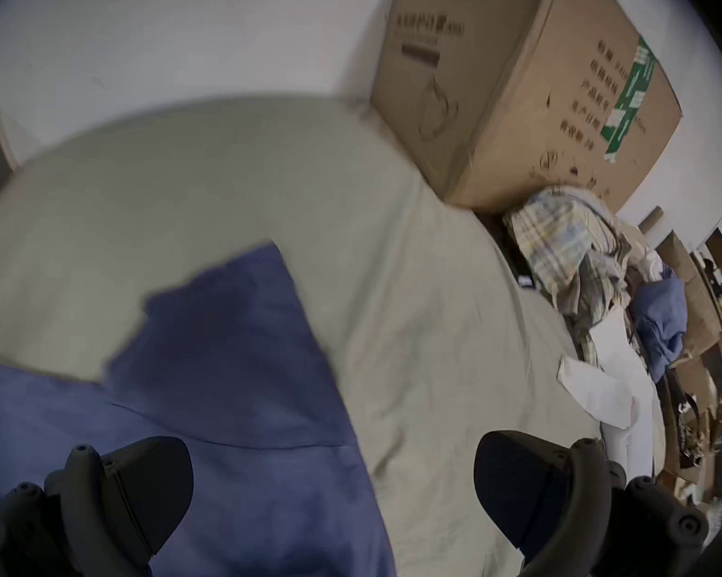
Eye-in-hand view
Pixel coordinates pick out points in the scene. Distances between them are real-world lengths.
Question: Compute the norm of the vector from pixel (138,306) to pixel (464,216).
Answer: Around 48.0 cm.

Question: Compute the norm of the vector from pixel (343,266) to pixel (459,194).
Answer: Around 27.3 cm.

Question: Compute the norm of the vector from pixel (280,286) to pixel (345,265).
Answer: Around 7.7 cm.

